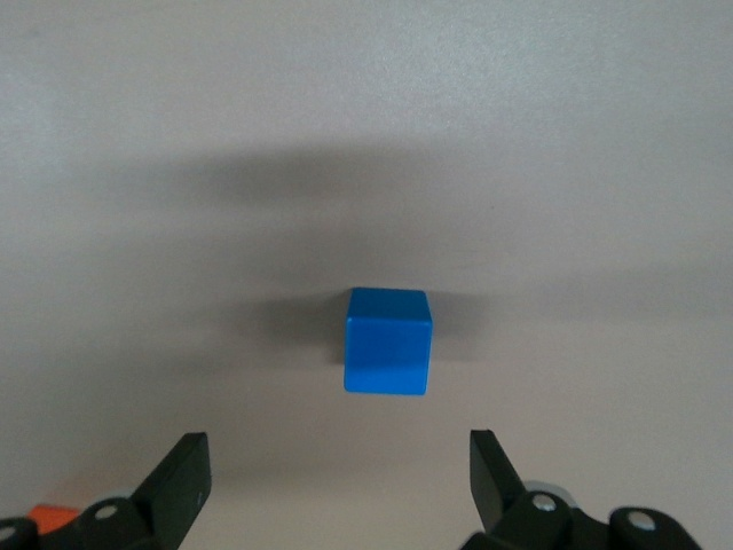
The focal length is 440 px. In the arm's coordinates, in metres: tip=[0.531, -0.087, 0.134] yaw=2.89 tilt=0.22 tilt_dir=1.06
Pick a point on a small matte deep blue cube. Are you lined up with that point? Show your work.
Small matte deep blue cube: at (387, 321)
Spot straight below the gripper: (358, 327)
Gap right in the image ≈ 0.017 m
Gap up in the image ≈ 0.003 m
Image right, in the arm's axes = (cos(yaw), sin(yaw)) = (cos(2.89), sin(2.89)) = (-0.969, 0.249)
Image up, in the arm's axes = (-sin(yaw), cos(yaw)) = (-0.249, -0.969)
Move = gap right * image right + gap up * image up = 0.017 * (-0.969, 0.249) + 0.003 * (-0.249, -0.969) = (-0.017, 0.001) m
New position = tip + move = (0.531, -0.087) + (-0.017, 0.001) = (0.514, -0.086) m
Distance to move = sqrt((-0.017)^2 + 0.001^2) = 0.017 m
Lined up (within 0.02 m)? 0.017 < 0.02, so yes
